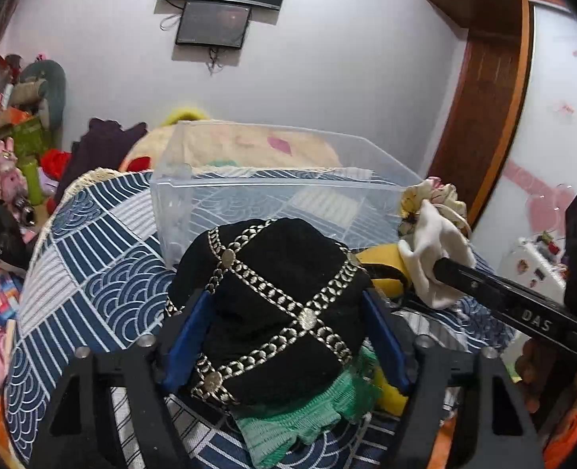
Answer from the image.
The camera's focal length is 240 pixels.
Give a pixel on a green cloth, and its distance along the optical axis in cm. Not visible? Then just say NOT_FOUND.
306,418, 8.6 centimeters
